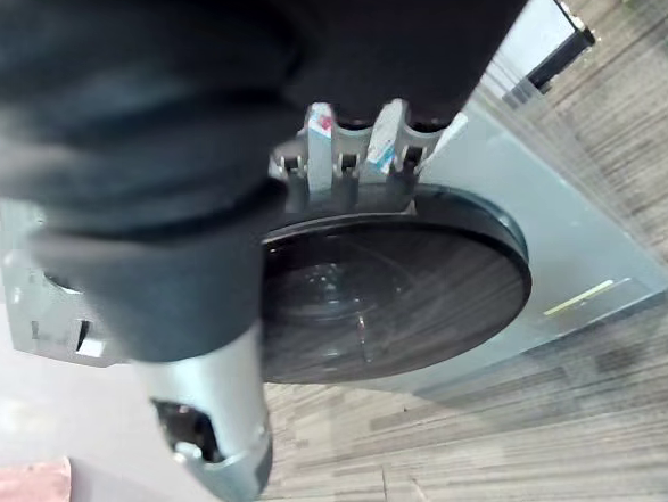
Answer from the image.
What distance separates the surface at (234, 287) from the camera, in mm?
69
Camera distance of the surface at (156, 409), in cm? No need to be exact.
8
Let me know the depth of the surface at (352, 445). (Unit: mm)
949
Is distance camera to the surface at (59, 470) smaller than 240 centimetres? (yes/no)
Yes.
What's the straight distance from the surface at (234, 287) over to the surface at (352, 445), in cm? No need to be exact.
104
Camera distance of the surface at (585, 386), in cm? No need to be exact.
55
